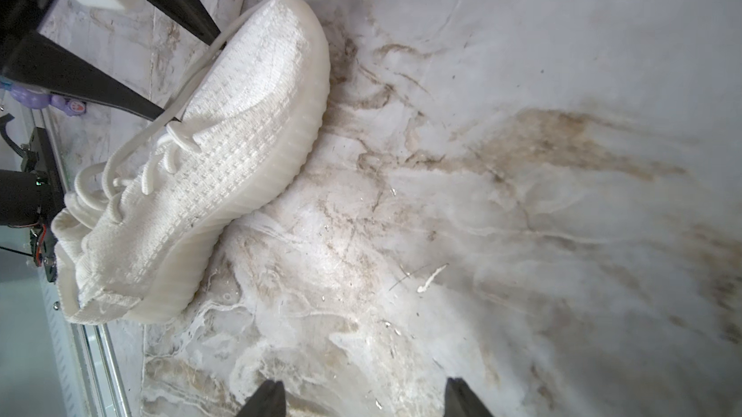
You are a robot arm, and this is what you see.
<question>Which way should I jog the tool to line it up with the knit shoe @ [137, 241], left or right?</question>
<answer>Left</answer>
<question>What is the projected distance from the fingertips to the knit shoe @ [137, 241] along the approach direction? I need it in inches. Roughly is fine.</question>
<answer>3 in</answer>
